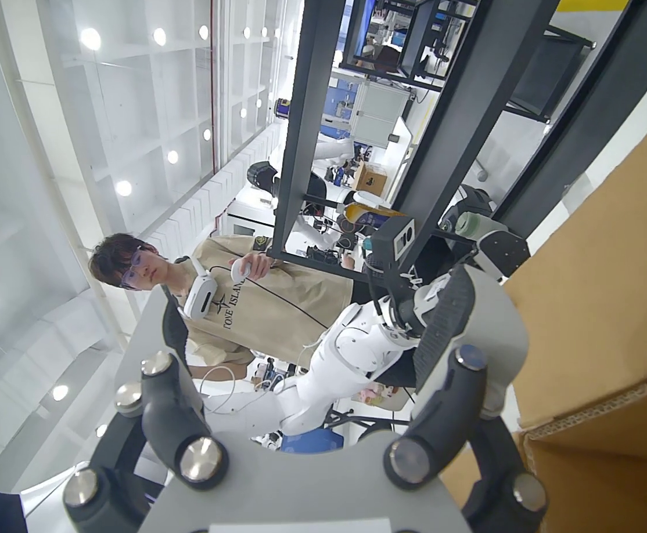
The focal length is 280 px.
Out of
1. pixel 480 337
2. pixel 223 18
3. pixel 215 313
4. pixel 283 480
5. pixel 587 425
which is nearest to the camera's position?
pixel 283 480

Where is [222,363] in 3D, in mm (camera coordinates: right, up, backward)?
(-333, -325, -904)

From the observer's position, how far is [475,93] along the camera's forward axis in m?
0.525

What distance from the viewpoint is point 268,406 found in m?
0.589

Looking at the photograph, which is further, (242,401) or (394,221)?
(242,401)

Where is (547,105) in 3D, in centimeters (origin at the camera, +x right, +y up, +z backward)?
(105.4, 74.9, -122.9)

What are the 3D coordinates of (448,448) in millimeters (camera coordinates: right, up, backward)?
(26, -39, -60)

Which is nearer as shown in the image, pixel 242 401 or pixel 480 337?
pixel 480 337

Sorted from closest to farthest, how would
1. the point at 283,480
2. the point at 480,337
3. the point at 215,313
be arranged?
1. the point at 283,480
2. the point at 480,337
3. the point at 215,313

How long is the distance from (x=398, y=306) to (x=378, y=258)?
0.236 feet

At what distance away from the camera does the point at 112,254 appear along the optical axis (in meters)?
0.860

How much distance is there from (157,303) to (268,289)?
2.719 feet

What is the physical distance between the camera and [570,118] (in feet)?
2.287

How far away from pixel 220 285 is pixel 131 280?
29.0 cm

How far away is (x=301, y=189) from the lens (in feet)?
2.391

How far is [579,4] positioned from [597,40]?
30.9 cm

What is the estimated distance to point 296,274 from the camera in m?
0.951

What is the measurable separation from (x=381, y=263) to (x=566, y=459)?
23.4cm

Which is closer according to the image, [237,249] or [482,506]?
[482,506]

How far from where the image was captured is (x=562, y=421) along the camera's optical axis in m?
0.166

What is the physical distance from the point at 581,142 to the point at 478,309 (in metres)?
0.884

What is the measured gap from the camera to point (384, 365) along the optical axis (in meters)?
0.436

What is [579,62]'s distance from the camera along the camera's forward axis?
3.590 feet
